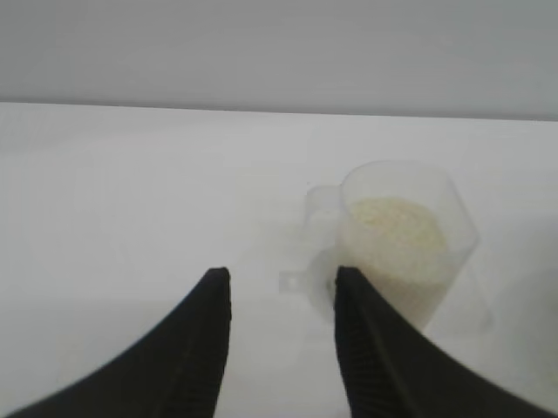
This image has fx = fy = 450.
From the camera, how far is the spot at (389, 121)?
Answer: 0.451 metres
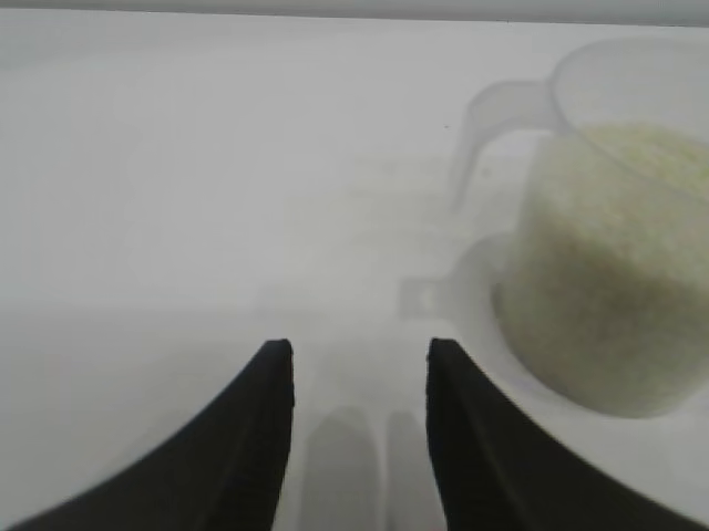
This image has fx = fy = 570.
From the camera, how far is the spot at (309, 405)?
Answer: 0.150 metres
